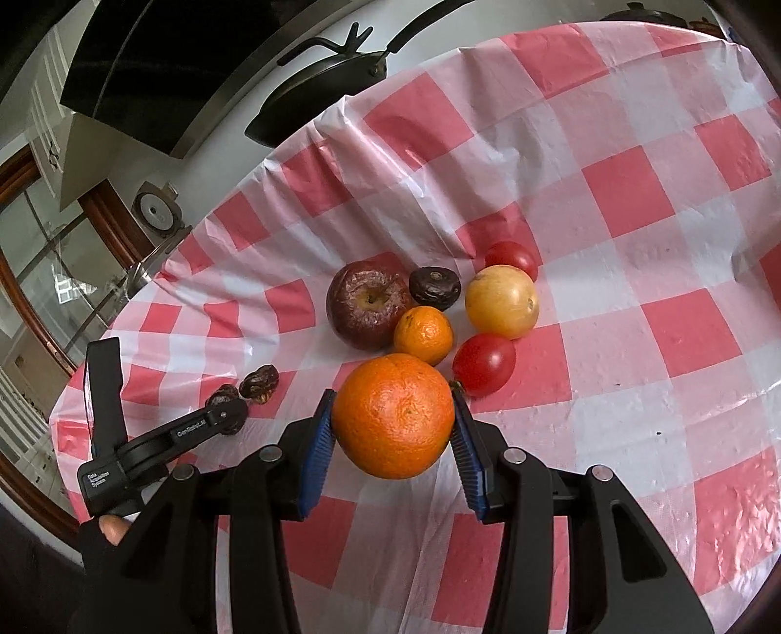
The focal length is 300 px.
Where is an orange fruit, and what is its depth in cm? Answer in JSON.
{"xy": [391, 414], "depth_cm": 9.2}
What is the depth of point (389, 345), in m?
0.227
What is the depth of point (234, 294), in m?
0.330
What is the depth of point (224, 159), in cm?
79.6
